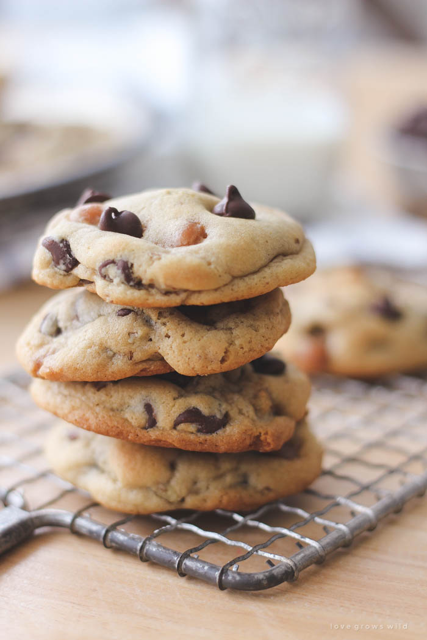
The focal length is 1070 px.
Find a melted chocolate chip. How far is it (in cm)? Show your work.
Location: (202, 420)
Edge pixels: (177, 417), (226, 423)
Apparent size = sqrt((226 - 177)^2 + (423 - 417)^2) = 49 px
Physical size ≈ 1.3 cm
Distance from the camera = focal length * physical size / apparent size = 1070 * 1.3 / 49 = 28.4 cm
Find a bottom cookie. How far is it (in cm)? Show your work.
Location: (180, 472)
Edge pixels: (52, 465), (317, 475)
Apparent size = sqrt((317 - 52)^2 + (475 - 465)^2) = 265 px
Physical size ≈ 7.3 cm
Distance from the camera = focal length * physical size / apparent size = 1070 * 7.3 / 265 = 29.5 cm
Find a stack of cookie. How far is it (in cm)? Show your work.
Location: (171, 350)
Edge pixels: (141, 194), (202, 507)
Apparent size = sqrt((202 - 141)^2 + (507 - 194)^2) = 319 px
Physical size ≈ 8.4 cm
Distance from the camera = focal length * physical size / apparent size = 1070 * 8.4 / 319 = 28.2 cm
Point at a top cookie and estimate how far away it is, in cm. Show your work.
Location: (172, 248)
Edge pixels: (36, 250), (313, 252)
Apparent size = sqrt((313 - 36)^2 + (252 - 250)^2) = 277 px
Physical size ≈ 7.1 cm
Distance from the camera = focal length * physical size / apparent size = 1070 * 7.1 / 277 = 27.4 cm
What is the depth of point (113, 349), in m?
0.277
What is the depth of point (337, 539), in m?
0.275
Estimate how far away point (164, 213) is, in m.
0.283
